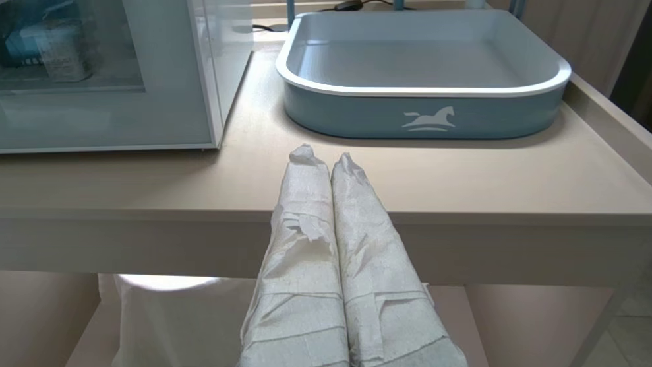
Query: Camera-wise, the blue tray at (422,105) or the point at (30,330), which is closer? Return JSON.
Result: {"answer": "blue tray at (422,105)"}
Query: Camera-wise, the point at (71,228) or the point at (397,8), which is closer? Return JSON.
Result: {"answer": "point at (71,228)"}
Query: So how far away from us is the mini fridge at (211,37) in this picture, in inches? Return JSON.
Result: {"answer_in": 17.4}
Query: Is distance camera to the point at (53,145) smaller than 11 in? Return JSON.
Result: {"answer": false}
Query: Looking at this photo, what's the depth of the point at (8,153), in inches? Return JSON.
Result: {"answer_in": 18.8}
